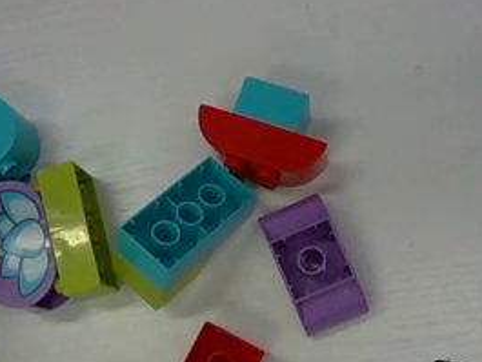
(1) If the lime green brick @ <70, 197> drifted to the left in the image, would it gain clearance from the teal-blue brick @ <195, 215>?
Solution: Yes.
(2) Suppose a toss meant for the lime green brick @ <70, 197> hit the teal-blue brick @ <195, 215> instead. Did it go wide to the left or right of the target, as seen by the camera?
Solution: Right.
